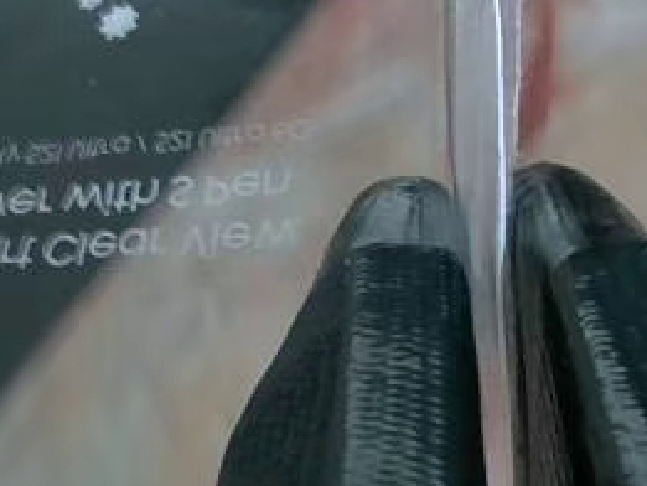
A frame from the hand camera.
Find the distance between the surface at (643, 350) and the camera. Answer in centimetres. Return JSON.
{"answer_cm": 6.8}

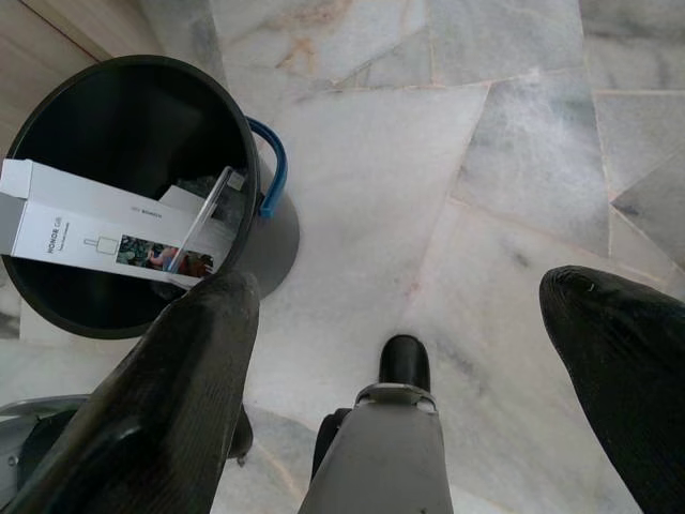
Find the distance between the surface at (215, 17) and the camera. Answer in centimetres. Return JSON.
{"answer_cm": 74.0}

